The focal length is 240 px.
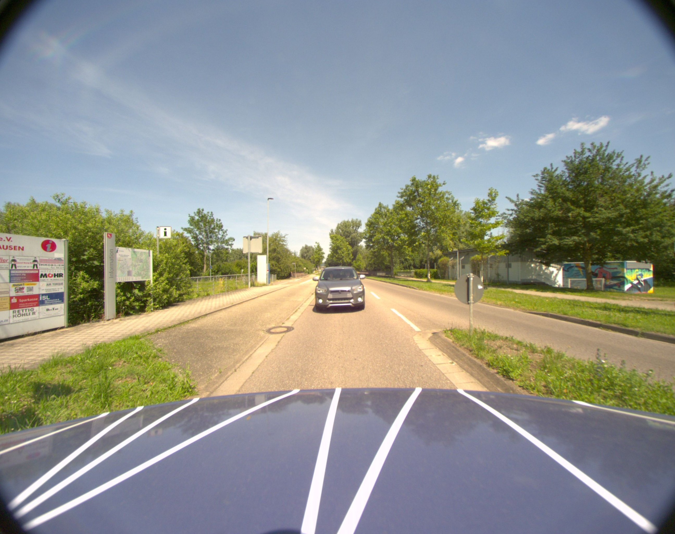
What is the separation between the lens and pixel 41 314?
205 inches

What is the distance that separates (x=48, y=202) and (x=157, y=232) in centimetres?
254

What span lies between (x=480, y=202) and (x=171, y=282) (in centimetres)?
1987

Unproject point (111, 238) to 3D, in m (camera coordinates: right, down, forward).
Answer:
(-6.58, -0.90, 6.86)

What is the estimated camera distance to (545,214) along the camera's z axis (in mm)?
17672

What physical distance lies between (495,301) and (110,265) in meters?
14.5

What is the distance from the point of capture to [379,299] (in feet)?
38.4

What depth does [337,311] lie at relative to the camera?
9155mm

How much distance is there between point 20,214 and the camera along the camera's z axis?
5.60 meters

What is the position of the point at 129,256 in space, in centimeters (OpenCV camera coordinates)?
(-633, -40, 716)

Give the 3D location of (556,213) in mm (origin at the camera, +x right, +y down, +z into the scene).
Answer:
(16075, -4107, 17503)

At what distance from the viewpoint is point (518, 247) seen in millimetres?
21236

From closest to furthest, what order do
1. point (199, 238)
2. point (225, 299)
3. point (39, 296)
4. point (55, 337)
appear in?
point (39, 296) → point (55, 337) → point (225, 299) → point (199, 238)

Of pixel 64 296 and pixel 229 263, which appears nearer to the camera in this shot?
pixel 64 296

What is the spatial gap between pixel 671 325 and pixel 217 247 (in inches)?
1980

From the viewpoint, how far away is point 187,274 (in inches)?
408

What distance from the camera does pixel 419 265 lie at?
60.5 metres

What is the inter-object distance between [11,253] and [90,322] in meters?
2.52

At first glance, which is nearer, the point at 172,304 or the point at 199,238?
the point at 172,304

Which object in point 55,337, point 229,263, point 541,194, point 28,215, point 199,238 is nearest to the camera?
point 55,337

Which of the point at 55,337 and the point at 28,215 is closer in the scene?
the point at 55,337

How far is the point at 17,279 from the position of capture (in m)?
4.80

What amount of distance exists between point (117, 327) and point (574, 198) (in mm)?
30784
